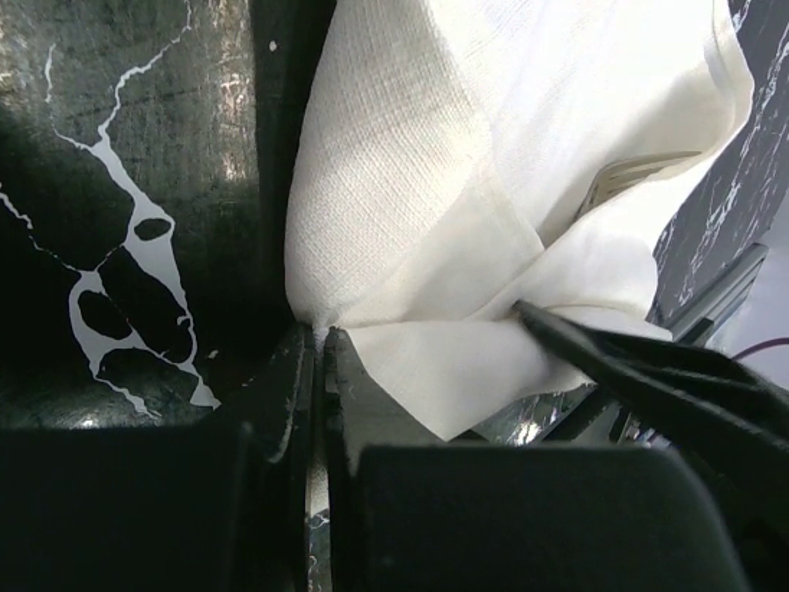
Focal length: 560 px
Only counting the approach direction, the cloth near (508, 55) is forward of the fingertip plane by 70 mm.
The arm's lateral step to align the jaws with the cloth near (508, 55) is 53 mm right.
